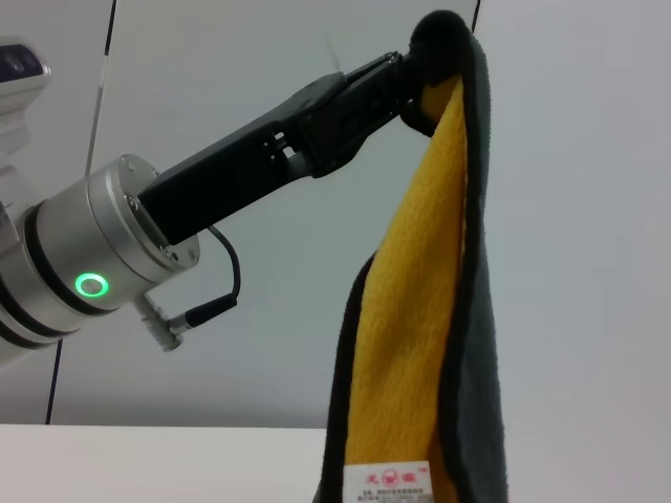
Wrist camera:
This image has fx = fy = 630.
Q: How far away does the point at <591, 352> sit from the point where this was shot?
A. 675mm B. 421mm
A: A
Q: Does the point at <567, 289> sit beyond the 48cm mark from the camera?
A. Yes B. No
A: A
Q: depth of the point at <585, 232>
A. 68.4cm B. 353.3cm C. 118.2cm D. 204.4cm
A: A
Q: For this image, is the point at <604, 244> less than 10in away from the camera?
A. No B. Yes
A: A
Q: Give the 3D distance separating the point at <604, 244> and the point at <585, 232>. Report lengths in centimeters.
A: 2.4cm
